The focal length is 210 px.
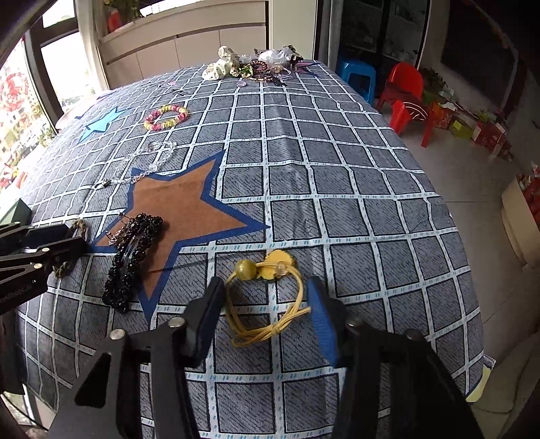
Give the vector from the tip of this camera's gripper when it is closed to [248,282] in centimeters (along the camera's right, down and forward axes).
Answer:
(-1.1, -0.4, -0.1)

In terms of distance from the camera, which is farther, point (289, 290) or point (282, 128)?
point (282, 128)

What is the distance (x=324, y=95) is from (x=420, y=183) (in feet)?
0.737

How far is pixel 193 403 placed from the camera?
0.087 meters

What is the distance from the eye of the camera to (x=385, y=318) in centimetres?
11.3

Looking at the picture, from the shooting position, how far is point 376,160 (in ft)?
0.641

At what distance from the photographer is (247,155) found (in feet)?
0.632

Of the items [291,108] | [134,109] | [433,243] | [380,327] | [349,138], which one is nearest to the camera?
[380,327]

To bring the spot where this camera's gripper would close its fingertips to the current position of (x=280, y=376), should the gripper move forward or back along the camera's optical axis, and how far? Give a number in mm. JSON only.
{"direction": "back", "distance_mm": 31}

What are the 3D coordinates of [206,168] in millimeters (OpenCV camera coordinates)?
(-54, -59, 184)

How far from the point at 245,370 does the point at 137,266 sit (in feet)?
0.330

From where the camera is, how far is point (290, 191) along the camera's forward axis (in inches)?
6.57

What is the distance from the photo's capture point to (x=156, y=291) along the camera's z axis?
124 mm

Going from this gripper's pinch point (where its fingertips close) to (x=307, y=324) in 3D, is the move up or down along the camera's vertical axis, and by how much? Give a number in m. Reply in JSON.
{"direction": "down", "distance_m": 0.020}

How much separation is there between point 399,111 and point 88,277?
160.2cm

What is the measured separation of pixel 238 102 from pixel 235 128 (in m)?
0.081

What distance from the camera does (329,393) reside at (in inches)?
3.56

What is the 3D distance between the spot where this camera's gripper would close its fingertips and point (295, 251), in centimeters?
3.2

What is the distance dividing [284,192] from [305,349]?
11.7 centimetres

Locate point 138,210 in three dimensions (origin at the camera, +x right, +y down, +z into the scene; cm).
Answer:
(-11.1, -1.8, 15.9)

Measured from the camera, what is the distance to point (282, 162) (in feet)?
0.610

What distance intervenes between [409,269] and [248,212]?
13.3cm

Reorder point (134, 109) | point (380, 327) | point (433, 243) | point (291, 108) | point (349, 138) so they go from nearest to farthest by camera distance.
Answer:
point (380, 327)
point (433, 243)
point (349, 138)
point (291, 108)
point (134, 109)

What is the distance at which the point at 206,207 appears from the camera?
160mm

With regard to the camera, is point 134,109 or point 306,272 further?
point 134,109

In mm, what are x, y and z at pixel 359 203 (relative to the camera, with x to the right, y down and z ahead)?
(79, -23, 160)

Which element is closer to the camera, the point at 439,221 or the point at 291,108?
the point at 439,221
